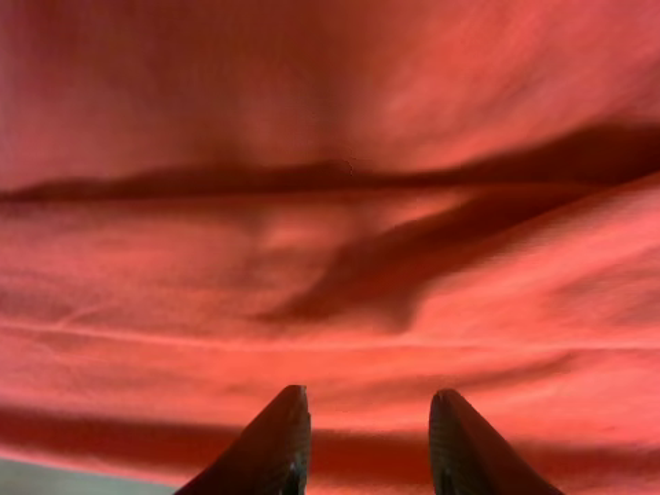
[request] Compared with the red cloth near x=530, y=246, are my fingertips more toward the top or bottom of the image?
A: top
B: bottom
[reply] B
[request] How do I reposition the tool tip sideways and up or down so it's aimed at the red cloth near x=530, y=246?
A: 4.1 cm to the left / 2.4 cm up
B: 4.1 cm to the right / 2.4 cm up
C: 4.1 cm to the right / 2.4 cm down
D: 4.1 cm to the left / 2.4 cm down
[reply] B
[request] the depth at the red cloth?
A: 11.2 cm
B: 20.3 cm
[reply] A
